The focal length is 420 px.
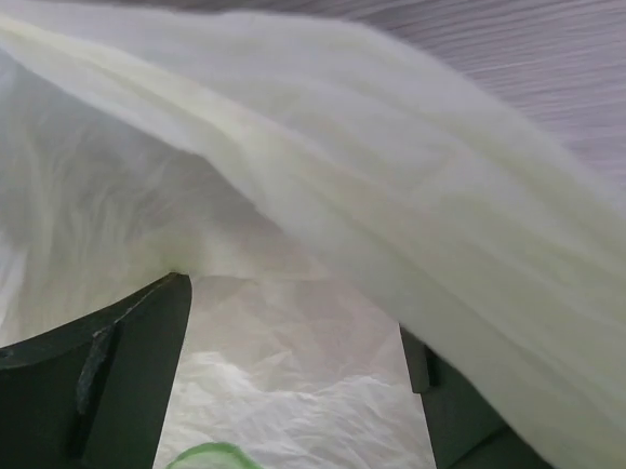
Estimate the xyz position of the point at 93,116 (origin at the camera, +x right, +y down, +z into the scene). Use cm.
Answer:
(-7.3, -4.0, 13.9)

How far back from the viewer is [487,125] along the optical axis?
0.122 m

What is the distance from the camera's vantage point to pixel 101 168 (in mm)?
140

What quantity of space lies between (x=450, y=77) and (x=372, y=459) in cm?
11.7

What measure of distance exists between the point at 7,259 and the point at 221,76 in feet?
0.305

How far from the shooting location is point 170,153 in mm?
137

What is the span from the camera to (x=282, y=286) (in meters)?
0.135

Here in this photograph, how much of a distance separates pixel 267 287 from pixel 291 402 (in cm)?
3.7

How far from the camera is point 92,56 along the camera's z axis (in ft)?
0.451

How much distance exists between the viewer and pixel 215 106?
138 millimetres

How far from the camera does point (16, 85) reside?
138 millimetres

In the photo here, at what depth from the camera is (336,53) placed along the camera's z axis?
0.419ft

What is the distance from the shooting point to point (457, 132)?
125 millimetres

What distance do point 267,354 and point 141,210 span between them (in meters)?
0.064

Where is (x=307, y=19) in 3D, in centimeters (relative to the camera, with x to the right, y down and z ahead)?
(-0.2, -9.0, 17.7)

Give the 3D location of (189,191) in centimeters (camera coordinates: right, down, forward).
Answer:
(-4.0, -1.4, 13.8)

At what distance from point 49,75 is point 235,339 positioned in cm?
10.8
